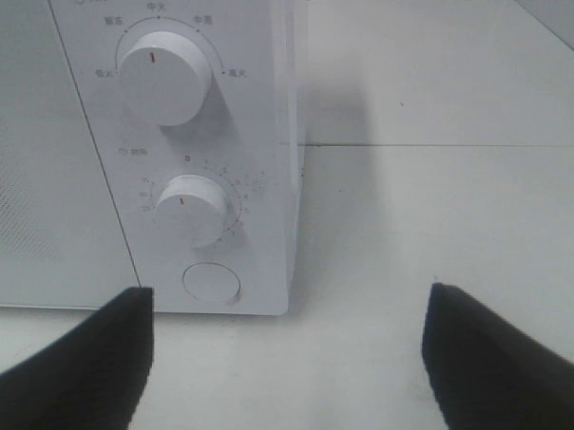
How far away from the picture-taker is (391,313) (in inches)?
12.96

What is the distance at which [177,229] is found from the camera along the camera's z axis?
0.811 feet

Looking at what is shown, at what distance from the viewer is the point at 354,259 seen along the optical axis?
372 mm

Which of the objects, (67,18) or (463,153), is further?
(463,153)

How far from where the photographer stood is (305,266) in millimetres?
368

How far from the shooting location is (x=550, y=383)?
7.6 cm

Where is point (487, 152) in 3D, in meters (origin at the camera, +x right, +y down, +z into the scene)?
(0.207, -0.065, 0.490)

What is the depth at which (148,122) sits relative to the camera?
0.23 metres

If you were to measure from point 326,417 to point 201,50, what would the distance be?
20.5 cm

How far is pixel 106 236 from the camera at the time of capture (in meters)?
0.28

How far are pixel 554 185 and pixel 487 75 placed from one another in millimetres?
259

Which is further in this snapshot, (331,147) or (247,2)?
(331,147)

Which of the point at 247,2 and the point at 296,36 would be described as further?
the point at 296,36

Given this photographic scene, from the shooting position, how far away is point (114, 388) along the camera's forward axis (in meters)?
0.10

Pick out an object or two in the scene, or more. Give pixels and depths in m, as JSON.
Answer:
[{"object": "round door button", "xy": [210, 283], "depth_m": 0.294}]

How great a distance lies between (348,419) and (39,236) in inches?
8.12

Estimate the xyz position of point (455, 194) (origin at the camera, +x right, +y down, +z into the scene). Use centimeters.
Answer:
(15.4, -1.9, 43.5)

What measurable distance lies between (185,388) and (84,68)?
0.19m
